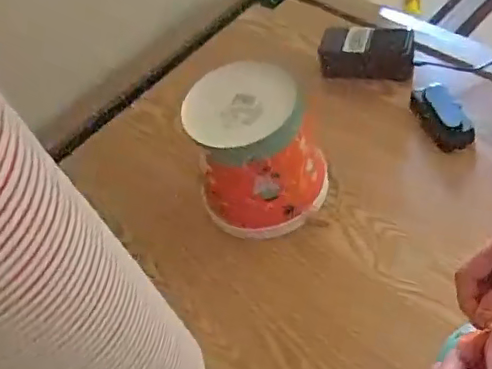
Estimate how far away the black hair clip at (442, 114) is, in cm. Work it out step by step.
Endpoints: (424, 86), (463, 149)
True size ~ 9.8 cm
Size in the image = sqrt((463 - 424)**2 + (149 - 86)**2) = 74 px
Focal length ~ 580 px
Depth = focal length * true size / size in the image = 580 * 9.8 / 74 = 76.8 cm
